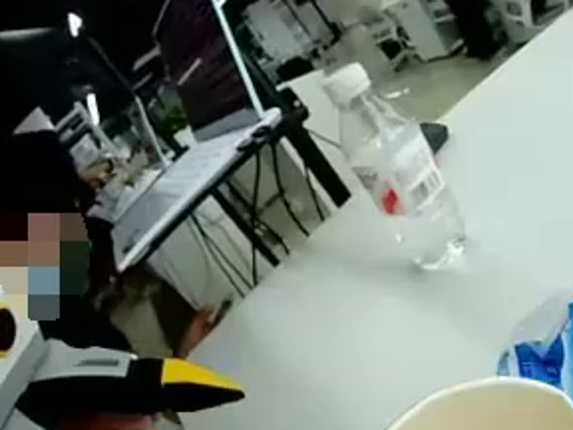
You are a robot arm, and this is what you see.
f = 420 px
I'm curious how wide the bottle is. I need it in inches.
2.2 inches
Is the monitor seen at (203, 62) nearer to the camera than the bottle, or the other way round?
the bottle
